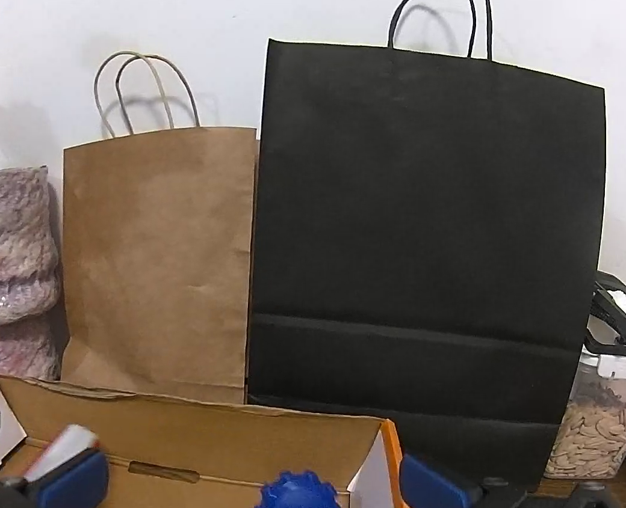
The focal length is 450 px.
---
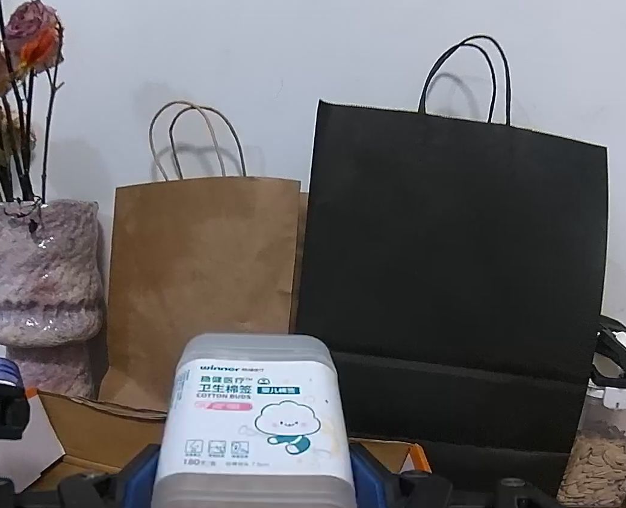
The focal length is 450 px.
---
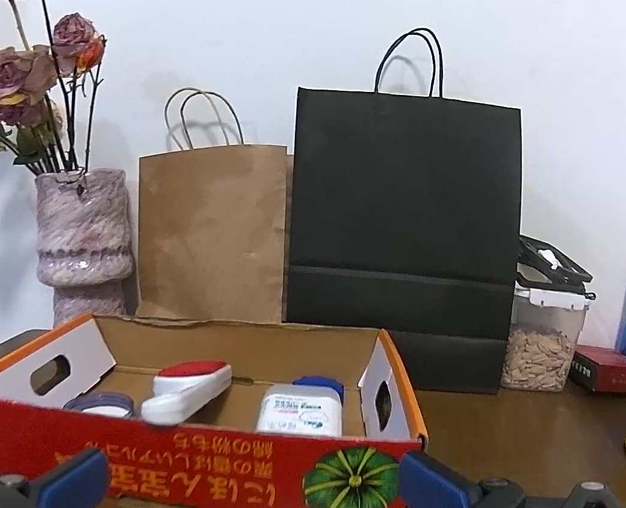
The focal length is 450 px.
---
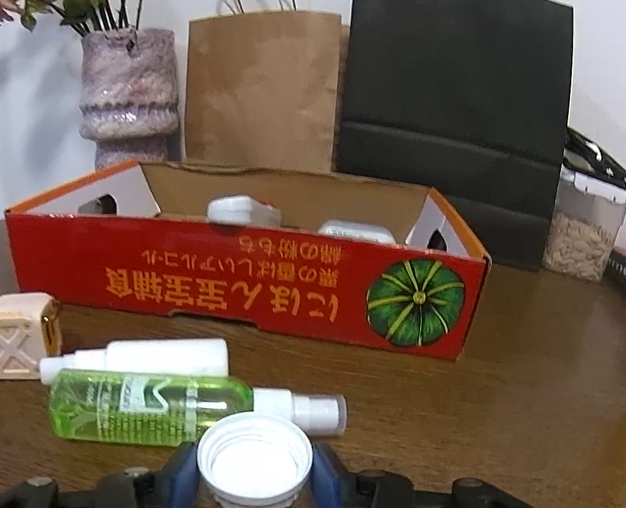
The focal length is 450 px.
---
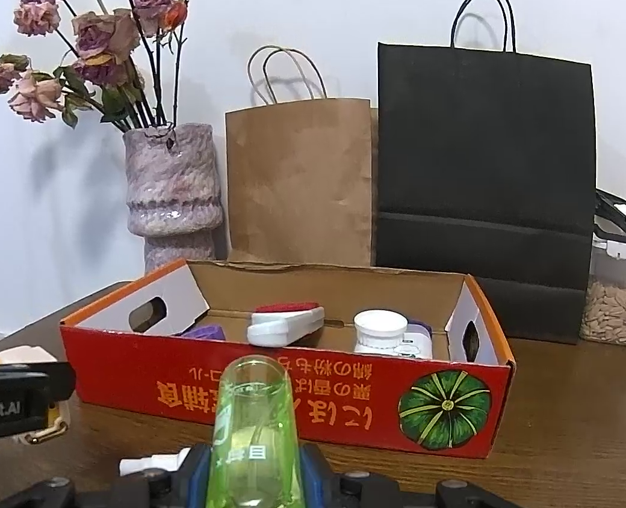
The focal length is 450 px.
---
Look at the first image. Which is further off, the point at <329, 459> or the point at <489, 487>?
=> point at <329, 459>
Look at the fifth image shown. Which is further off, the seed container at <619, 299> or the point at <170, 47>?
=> point at <170, 47>
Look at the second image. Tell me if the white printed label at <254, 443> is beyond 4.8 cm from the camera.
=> Yes.
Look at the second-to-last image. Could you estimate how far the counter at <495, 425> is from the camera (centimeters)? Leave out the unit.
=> 22.0
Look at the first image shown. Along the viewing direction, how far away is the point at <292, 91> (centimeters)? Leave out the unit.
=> 30.1
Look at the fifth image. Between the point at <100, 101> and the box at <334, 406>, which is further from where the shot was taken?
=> point at <100, 101>
